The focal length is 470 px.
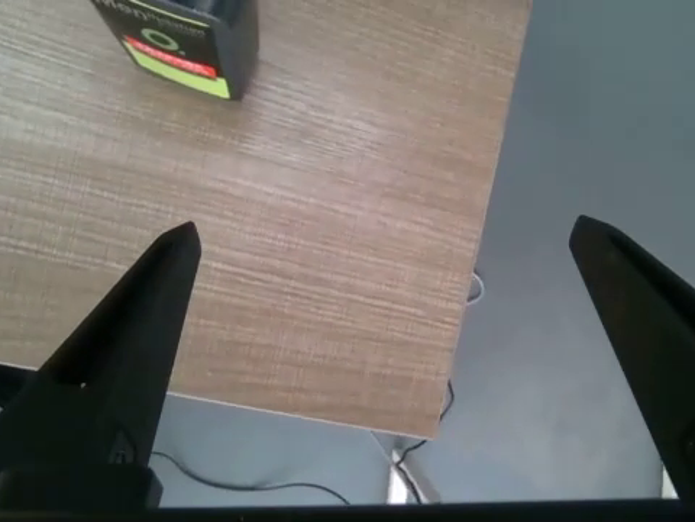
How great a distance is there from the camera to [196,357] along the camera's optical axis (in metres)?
0.278

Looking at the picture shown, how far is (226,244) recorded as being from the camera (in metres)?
0.281

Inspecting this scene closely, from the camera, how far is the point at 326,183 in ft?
0.952

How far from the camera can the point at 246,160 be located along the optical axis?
28.2 cm

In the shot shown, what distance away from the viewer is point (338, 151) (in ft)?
0.954

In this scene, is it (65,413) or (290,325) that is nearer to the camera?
(65,413)

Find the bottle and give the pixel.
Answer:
(180, 35)

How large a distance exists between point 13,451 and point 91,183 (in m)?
0.237

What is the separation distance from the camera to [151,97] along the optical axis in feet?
0.885

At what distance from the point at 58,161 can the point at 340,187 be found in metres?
0.161

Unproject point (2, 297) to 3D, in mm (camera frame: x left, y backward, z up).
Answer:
(193, -261, -21)

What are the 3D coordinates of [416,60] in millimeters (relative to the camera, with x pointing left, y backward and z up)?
(-43, -295, 126)

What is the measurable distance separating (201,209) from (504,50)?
0.215 m

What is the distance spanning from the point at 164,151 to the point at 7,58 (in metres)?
0.094

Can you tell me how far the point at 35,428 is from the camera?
2.62 inches

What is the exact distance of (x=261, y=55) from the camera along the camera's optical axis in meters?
0.280

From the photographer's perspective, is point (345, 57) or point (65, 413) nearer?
point (65, 413)
